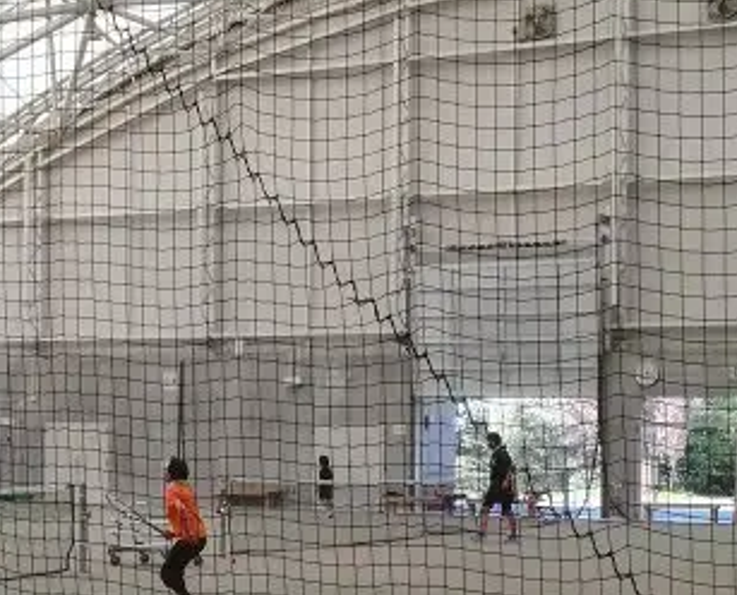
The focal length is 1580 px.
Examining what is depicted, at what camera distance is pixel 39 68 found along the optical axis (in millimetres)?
25905

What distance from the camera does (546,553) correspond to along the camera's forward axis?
2088 cm

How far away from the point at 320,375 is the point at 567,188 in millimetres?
5217

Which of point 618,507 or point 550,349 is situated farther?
point 550,349

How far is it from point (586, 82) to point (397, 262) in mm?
4207

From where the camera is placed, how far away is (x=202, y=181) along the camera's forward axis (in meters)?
27.3

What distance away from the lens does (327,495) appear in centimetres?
2636

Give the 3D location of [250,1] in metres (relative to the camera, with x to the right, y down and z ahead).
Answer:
(-1.68, -4.19, 22.72)

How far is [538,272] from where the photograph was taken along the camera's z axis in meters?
26.4

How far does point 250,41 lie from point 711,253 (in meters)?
7.84

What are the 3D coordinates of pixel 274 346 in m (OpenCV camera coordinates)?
(-1.61, 0.85, 26.97)

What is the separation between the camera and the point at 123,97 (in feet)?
78.7

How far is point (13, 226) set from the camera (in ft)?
71.3

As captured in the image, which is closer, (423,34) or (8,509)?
(8,509)

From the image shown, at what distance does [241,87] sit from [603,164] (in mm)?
6095

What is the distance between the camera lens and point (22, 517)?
66.7ft

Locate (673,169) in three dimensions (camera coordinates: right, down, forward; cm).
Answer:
(487, -203, 2581)

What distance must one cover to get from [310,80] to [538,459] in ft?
23.8

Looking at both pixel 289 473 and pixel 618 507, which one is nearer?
pixel 618 507

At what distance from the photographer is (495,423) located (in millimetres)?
26940

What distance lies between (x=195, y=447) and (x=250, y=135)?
566cm
